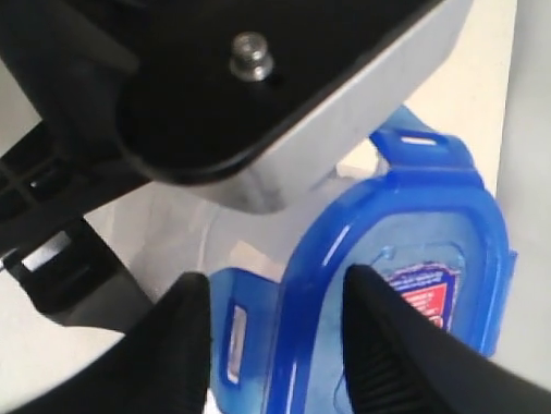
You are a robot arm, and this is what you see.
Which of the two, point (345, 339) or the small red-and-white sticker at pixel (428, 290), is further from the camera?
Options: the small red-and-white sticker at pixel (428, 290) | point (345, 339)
the small red-and-white sticker at pixel (428, 290)
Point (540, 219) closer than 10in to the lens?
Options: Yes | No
No
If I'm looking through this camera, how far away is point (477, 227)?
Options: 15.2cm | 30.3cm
15.2cm
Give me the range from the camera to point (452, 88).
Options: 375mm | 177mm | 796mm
375mm
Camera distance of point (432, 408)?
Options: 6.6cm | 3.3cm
6.6cm
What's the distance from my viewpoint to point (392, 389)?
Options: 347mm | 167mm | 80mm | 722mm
80mm
